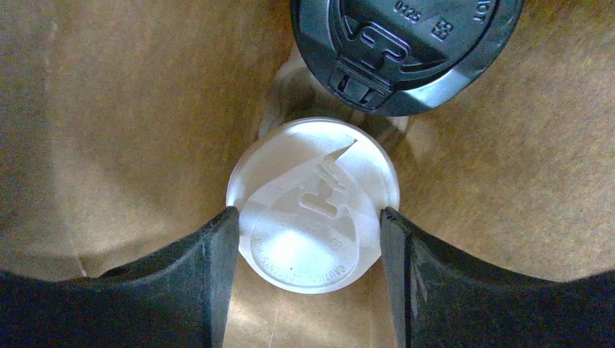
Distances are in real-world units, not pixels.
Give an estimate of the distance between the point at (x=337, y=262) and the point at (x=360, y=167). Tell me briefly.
About 4.8 cm.

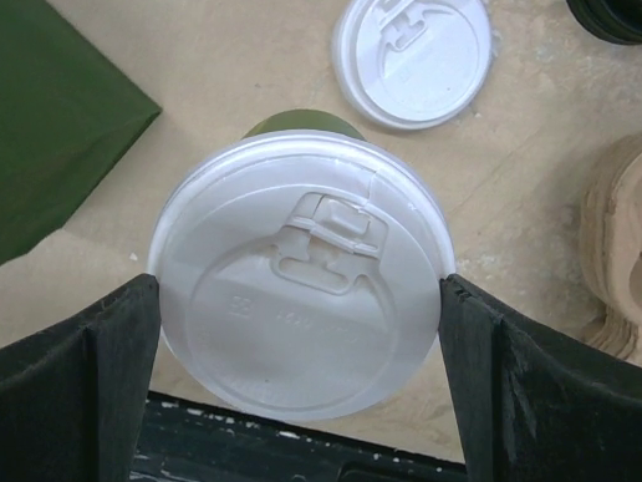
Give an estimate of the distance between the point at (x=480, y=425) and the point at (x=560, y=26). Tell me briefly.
About 28.2 cm.

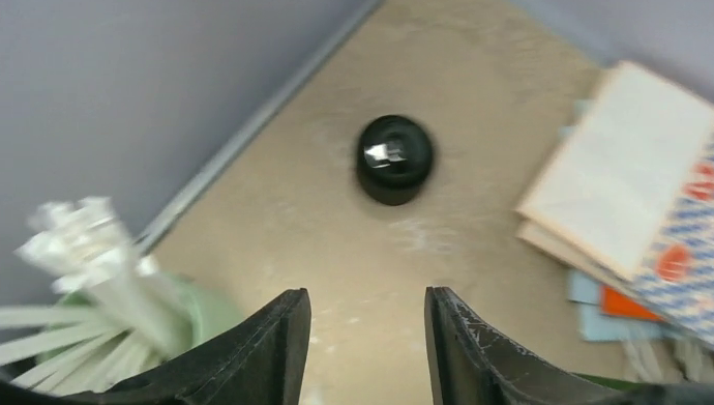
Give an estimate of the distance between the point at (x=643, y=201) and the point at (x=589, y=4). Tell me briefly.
About 26.6 cm.

